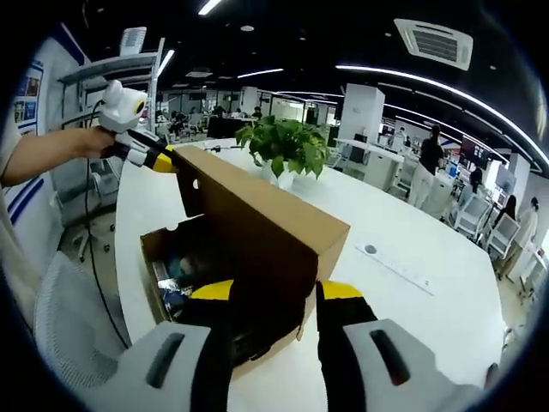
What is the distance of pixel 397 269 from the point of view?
1.283 feet

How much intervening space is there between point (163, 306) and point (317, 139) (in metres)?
0.691

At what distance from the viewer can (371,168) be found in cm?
280.6

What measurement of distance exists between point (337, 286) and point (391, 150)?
5.375 m

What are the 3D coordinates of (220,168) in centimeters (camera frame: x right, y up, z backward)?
(-6.4, 4.0, -20.0)

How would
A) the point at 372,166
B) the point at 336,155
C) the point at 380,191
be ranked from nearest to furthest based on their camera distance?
the point at 380,191, the point at 372,166, the point at 336,155

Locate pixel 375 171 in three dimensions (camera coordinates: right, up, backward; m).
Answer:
(1.724, 0.548, -2.760)

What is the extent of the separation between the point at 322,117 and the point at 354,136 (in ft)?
5.241

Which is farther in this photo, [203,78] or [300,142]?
[203,78]

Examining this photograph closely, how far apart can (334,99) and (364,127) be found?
5.360ft

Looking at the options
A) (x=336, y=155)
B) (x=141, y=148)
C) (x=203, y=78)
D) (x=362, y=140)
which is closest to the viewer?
(x=141, y=148)

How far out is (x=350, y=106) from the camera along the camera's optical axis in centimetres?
468.2

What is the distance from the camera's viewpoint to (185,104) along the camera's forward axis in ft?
17.038

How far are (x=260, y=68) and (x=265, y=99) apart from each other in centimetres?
133.5

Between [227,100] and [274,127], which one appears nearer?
[274,127]

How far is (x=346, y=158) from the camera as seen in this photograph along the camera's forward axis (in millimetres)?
4431

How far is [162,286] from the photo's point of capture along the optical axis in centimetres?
21.9

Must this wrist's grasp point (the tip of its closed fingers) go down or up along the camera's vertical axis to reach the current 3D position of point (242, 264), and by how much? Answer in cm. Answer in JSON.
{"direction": "down", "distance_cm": 5.3}

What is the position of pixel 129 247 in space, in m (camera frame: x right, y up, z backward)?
(-0.383, -0.117, -0.347)

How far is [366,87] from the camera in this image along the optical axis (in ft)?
13.488

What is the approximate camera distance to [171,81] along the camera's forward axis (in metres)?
4.544

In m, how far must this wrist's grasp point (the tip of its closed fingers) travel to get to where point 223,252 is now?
0.251

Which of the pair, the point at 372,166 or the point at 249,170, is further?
the point at 372,166

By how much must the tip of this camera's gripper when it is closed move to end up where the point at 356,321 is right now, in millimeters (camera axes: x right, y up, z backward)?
(23, 6, 69)

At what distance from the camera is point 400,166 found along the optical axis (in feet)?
8.493

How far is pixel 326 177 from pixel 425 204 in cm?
223.8

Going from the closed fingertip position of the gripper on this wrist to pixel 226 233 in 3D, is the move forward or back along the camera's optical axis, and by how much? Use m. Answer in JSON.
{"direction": "forward", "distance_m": 0.182}
